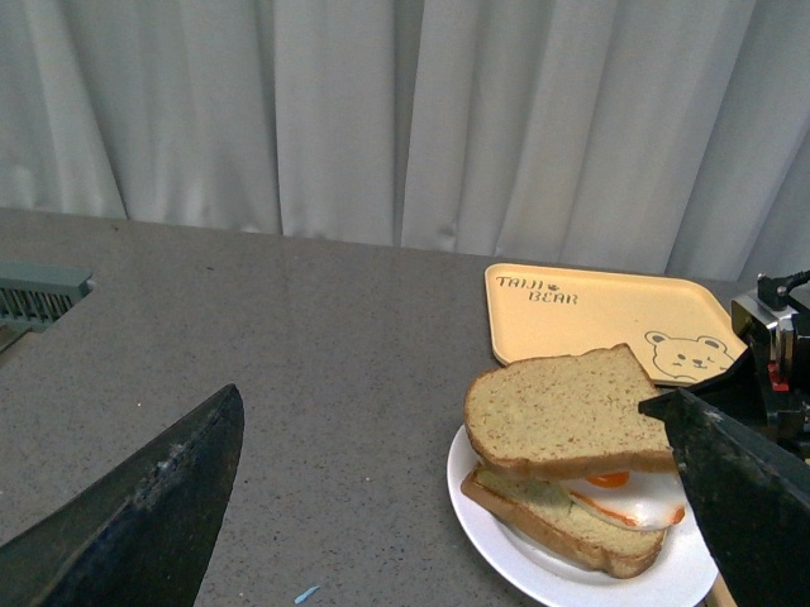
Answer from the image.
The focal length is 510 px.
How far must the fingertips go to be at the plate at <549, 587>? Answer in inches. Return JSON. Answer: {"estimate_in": 10.9}
